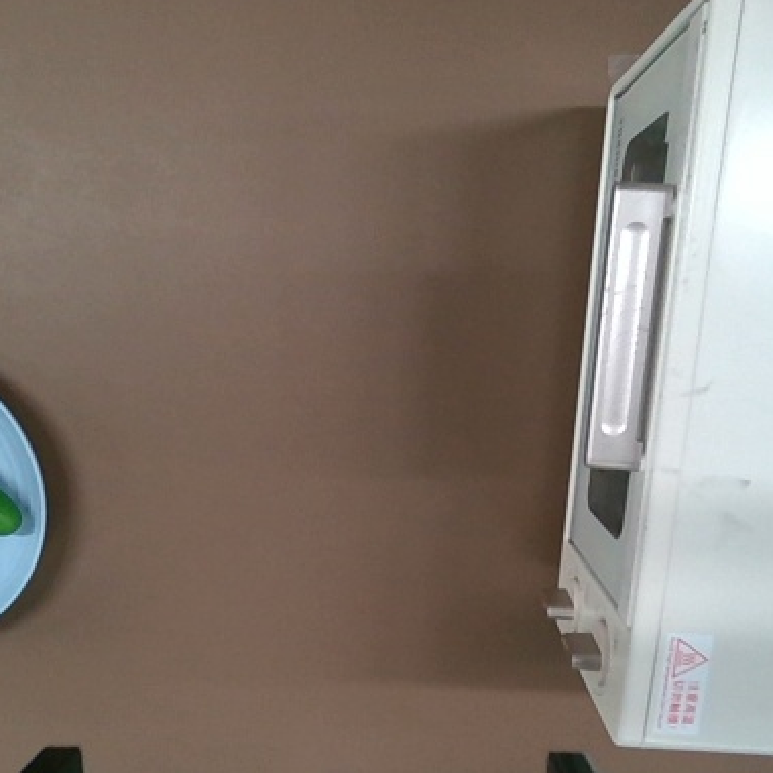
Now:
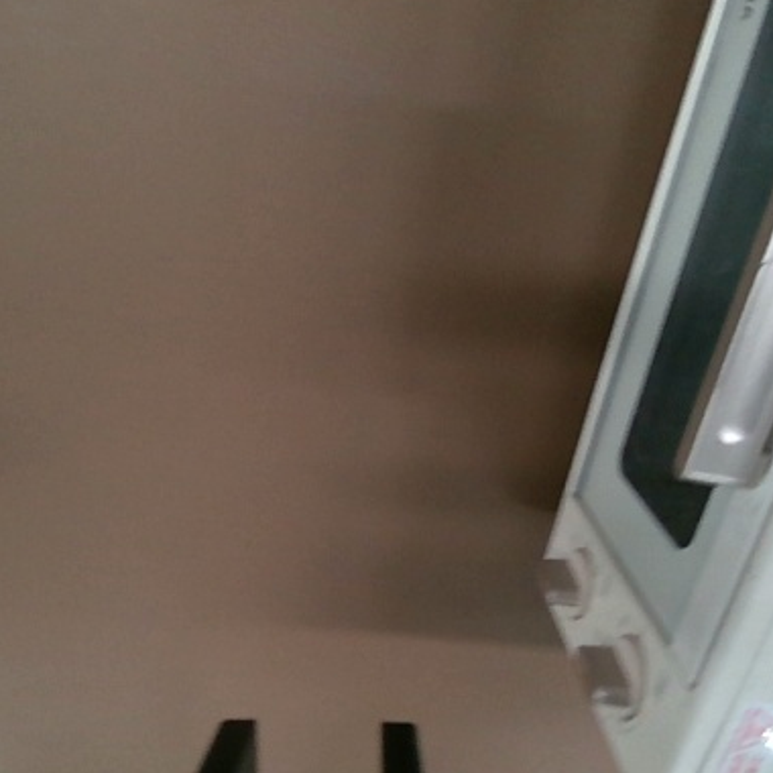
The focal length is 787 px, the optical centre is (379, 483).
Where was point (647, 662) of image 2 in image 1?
[609, 631]
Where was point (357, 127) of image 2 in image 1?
[372, 290]
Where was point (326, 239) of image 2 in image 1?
[358, 368]
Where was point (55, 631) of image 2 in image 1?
[170, 695]
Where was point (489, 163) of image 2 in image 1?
[467, 304]
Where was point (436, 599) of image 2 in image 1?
[475, 651]
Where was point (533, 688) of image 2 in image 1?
[574, 735]
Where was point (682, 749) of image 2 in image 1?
[630, 678]
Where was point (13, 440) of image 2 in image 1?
[141, 535]
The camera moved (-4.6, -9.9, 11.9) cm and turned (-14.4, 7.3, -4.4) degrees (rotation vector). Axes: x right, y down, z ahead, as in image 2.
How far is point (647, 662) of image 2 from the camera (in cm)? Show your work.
Match in image 1: (609, 631)
Lens distortion: small
Corrected for the turn = (609, 631) rotated by (14.4, -7.3, 4.4) degrees = (496, 443)
Shift in y = 443 − 662 = -219 px
Pixels from centre = 443 − 483 = -40 px
Depth = (focal length × move down − pixels from centre × move ahead) ÷ shift = (787 × (-9.9) − (-40) × 11.9) ÷ (-219) = (-7791.3 − (-476)) ÷ (-219) = -7315.3 ÷ (-219) = 33.4 cm
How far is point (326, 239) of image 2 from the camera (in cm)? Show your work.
Match in image 1: (358, 368)
Lens distortion: small
Corrected for the turn = (358, 368) rotated by (14.4, -7.3, 4.4) degrees = (269, 145)
Shift in y = 145 − 239 = -94 px
Pixels from centre = 145 − 483 = -338 px
Depth = (focal length × move down − pixels from centre × move ahead) ÷ shift = (787 × (-9.9) − (-338) × 11.9) ÷ (-94) = (-7791.3 − (-4022.2)) ÷ (-94) = -3769.1 ÷ (-94) = 40.1 cm
